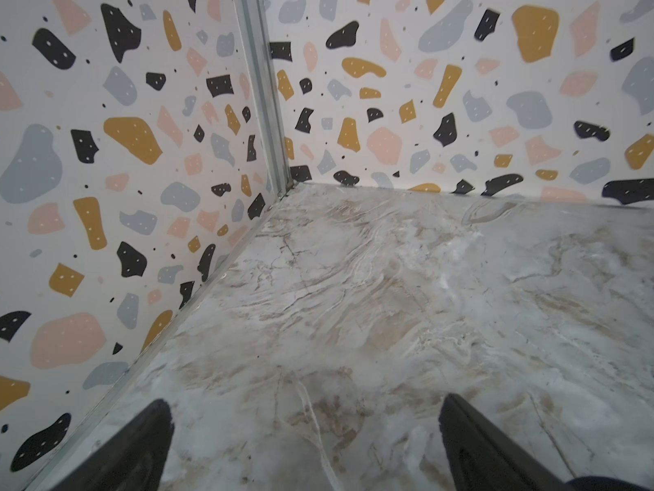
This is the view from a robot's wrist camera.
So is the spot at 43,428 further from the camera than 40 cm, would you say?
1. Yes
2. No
2
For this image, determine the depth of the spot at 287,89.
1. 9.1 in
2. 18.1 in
2
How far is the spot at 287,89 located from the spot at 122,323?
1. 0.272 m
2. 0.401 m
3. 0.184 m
2
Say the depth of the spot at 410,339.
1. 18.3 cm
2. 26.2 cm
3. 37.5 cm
2
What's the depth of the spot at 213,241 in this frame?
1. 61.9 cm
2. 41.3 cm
2
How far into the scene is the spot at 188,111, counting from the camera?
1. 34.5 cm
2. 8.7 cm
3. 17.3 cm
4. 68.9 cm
1
